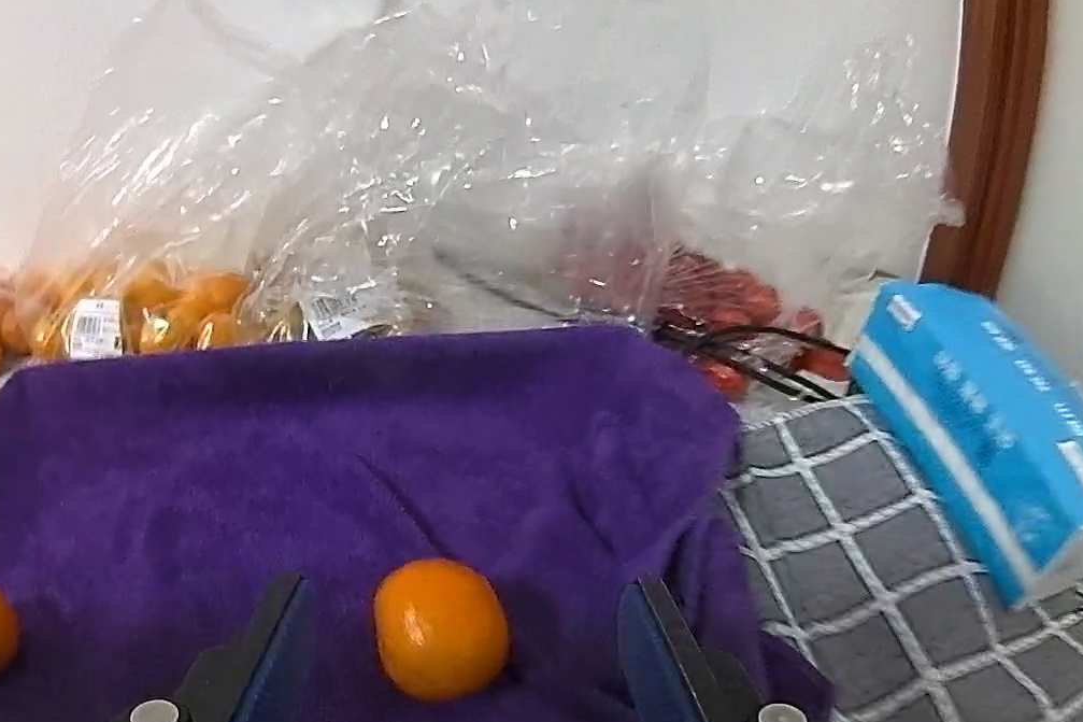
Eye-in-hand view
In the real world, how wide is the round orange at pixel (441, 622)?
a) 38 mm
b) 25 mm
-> a) 38 mm
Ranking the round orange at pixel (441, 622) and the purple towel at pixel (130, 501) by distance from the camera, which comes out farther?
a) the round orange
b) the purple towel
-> b) the purple towel
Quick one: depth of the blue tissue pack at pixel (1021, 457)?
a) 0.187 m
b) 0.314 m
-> a) 0.187 m
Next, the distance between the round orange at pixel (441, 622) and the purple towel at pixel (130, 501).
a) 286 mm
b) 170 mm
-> b) 170 mm
